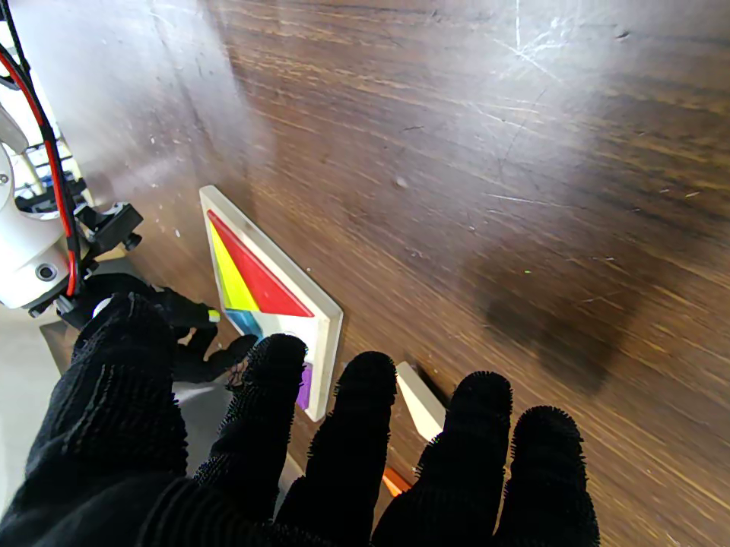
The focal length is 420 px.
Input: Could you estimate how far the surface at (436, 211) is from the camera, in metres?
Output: 0.175
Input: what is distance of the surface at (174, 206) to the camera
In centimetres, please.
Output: 44.7
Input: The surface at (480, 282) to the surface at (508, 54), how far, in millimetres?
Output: 82
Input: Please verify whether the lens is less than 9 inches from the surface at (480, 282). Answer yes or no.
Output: yes
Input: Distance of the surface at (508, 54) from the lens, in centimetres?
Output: 13.0
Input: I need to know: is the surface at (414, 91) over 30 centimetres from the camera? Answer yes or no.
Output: no
